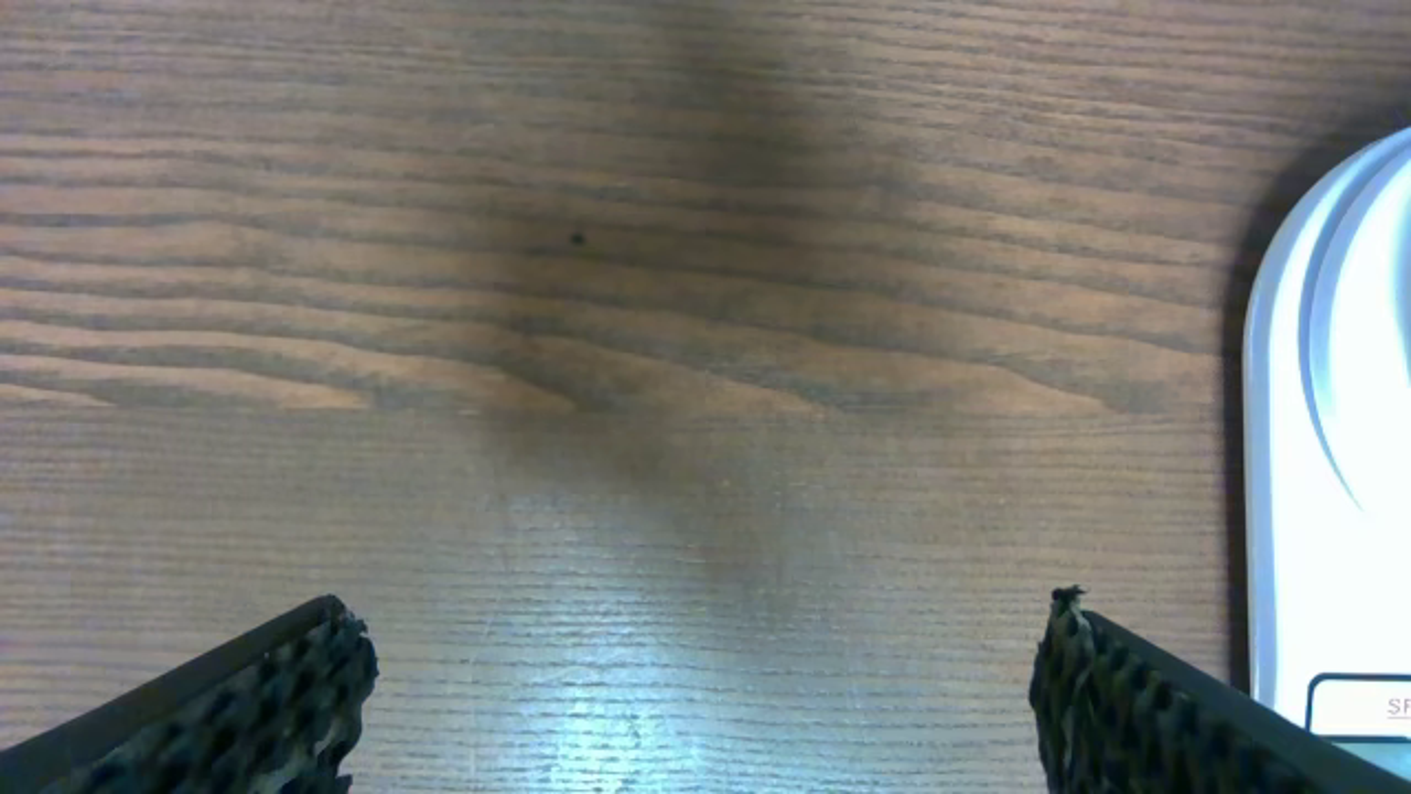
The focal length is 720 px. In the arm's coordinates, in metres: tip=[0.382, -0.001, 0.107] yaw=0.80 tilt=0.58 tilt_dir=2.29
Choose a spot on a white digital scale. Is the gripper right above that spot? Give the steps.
White digital scale: at (1330, 305)
Going straight down, the gripper lands at: (686, 560)
Offset right in the picture ≈ 0.174 m
Offset up in the picture ≈ 0.071 m
Picture right, in the arm's axes = (cos(yaw), sin(yaw)) = (cos(0.80), sin(0.80)) = (0.697, 0.717)
Picture up, in the arm's axes = (-sin(yaw), cos(yaw)) = (-0.717, 0.697)
Move = offset right × picture right + offset up × picture up = 0.174 × (0.697, 0.717) + 0.071 × (-0.717, 0.697) = (0.070, 0.174) m
New position = tip + move = (0.382, -0.001) + (0.070, 0.174) = (0.452, 0.173) m
Distance to move = √(0.070² + 0.174²) = 0.188 m
Lined up (within 0.02 m)? 0.188 ≥ 0.02, so no
